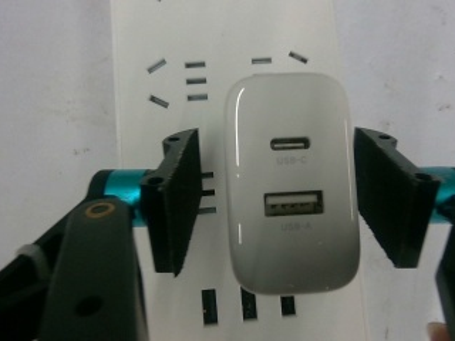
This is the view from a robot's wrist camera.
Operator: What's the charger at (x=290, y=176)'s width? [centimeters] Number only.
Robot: 3.2
